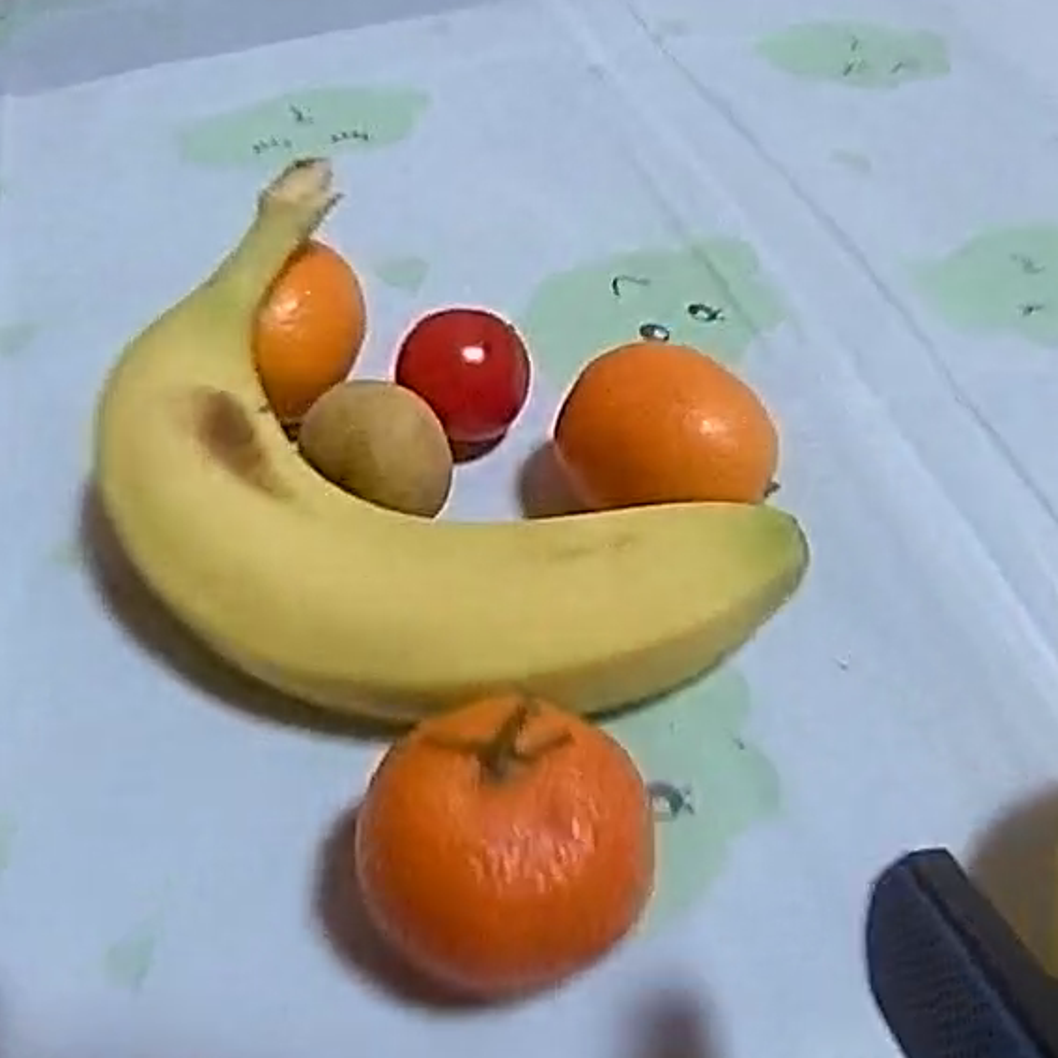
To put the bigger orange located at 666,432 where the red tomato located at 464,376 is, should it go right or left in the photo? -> Left
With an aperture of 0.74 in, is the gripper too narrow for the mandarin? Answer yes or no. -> Yes
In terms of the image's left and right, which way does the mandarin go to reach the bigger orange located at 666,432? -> Right
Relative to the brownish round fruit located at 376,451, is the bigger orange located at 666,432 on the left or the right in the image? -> Right
